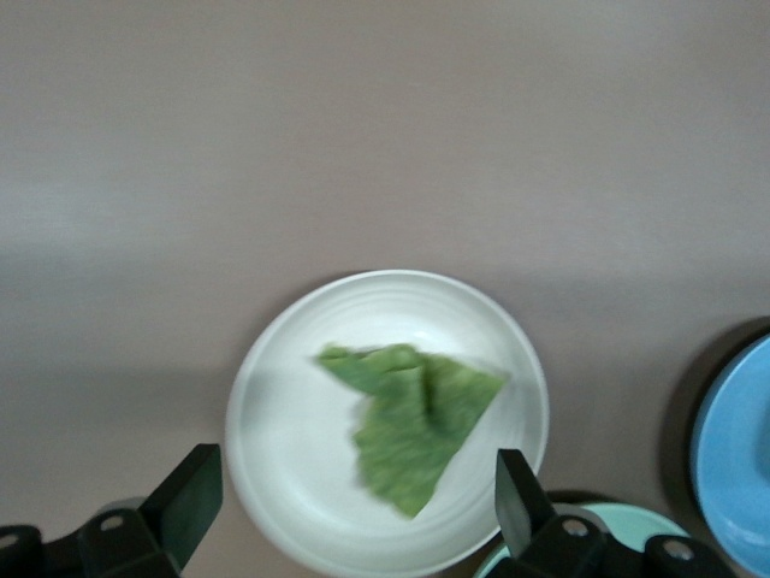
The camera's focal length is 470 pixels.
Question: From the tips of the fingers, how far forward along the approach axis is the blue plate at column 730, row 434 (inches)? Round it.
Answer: approximately 6 inches

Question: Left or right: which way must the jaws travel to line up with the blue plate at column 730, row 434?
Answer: right

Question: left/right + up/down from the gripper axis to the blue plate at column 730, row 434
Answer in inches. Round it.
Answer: 10 inches to the right / 2 inches down

